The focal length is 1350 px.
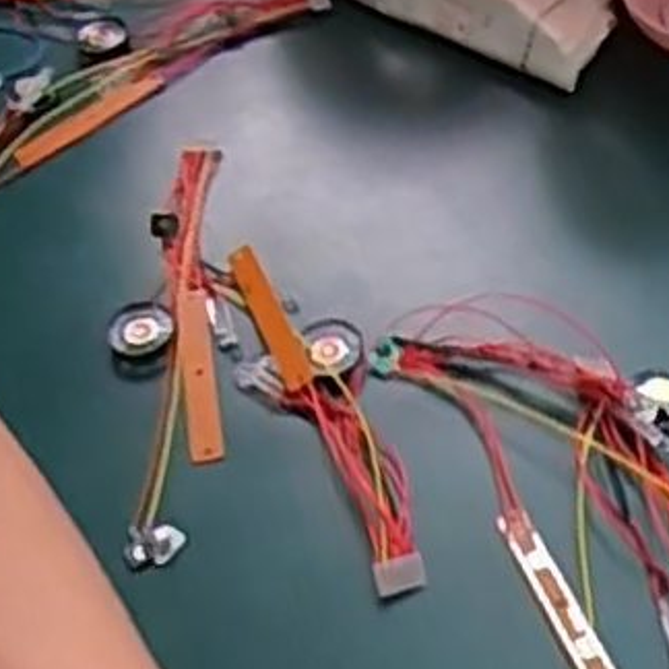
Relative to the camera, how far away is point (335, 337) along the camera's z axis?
0.55 metres

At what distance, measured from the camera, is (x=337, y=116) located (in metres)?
0.65

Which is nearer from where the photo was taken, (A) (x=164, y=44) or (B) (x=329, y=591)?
(B) (x=329, y=591)

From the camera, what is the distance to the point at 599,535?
0.50m

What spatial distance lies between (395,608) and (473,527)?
42 millimetres

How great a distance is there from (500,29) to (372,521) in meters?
0.26

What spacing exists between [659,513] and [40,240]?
28.9 cm

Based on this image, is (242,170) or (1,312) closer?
(1,312)

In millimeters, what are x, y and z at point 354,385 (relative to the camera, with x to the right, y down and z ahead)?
(8, 20, 547)

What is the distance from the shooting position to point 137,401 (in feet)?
1.83

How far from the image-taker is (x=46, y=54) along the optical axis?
2.277 feet

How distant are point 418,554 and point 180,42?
0.31 m

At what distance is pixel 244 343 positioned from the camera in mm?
560

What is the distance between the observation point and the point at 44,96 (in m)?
0.66

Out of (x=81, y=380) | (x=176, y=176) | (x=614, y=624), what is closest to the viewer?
(x=614, y=624)

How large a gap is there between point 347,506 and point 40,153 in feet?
0.83

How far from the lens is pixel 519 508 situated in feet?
1.66

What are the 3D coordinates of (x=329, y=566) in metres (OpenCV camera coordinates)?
(-0.002, 0.084, 0.498)

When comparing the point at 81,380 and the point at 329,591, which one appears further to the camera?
the point at 81,380

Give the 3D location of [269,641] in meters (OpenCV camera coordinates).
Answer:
(-0.023, 0.108, 0.487)

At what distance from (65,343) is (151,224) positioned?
0.222 feet

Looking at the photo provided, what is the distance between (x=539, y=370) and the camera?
531 mm

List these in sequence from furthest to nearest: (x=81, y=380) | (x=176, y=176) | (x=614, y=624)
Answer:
(x=176, y=176), (x=81, y=380), (x=614, y=624)
